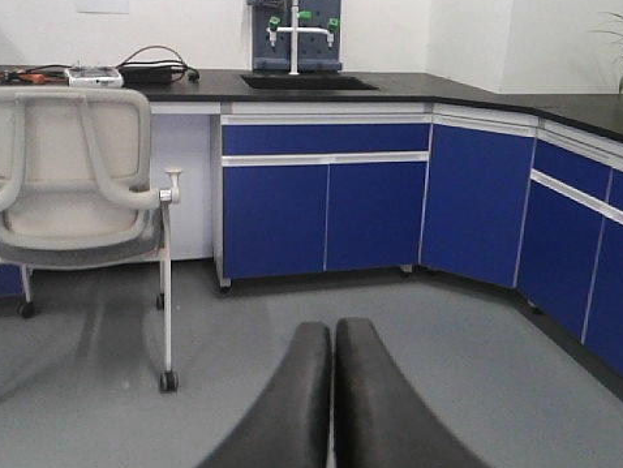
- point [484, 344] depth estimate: 214 centimeters
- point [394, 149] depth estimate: 236 centimeters
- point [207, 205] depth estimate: 262 centimeters
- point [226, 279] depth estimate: 239 centimeters
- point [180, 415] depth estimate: 176 centimeters
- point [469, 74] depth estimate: 261 centimeters
